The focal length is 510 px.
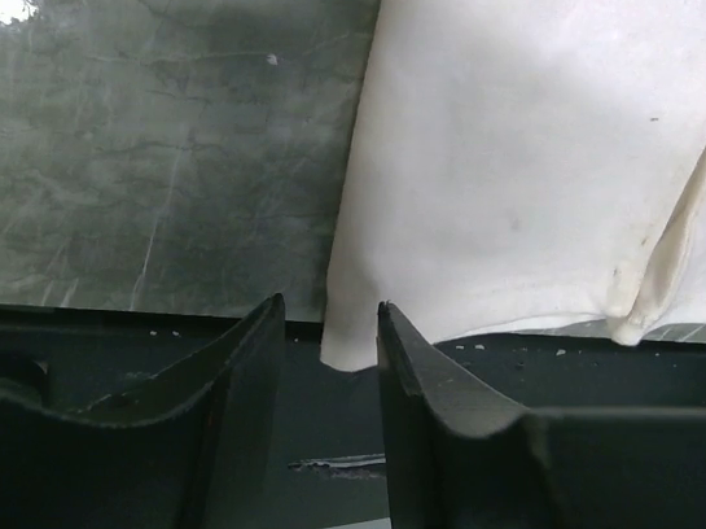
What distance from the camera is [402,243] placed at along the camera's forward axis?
159 mm

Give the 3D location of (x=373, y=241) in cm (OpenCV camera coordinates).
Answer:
(0.6, -0.7, 15.5)

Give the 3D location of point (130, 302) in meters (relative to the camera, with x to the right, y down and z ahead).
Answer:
(-0.065, 0.011, 0.147)

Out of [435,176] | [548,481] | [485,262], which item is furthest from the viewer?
[485,262]

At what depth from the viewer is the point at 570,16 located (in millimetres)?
138

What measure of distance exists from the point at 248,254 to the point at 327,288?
2.9 cm

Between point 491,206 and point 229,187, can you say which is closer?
point 229,187

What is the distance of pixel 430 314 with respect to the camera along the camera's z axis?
0.597ft

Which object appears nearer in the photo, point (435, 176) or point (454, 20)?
point (454, 20)

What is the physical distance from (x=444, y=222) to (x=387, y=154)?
3.4 centimetres

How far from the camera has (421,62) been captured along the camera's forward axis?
130 millimetres

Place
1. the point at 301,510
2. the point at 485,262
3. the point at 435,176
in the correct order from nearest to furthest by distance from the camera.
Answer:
the point at 435,176, the point at 485,262, the point at 301,510

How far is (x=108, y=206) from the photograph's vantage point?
12.9 cm

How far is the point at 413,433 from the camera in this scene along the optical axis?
7.0cm

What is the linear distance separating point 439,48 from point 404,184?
0.038 meters

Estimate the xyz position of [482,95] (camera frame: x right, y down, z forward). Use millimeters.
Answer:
(37, -48, 143)

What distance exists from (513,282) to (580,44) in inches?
3.32

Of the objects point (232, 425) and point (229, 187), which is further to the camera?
point (229, 187)

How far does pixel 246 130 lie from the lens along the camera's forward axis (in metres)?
0.130

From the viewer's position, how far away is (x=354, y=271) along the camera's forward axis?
159mm

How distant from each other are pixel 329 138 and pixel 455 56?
0.131 ft

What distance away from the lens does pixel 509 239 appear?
179 millimetres

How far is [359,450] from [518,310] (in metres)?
0.092
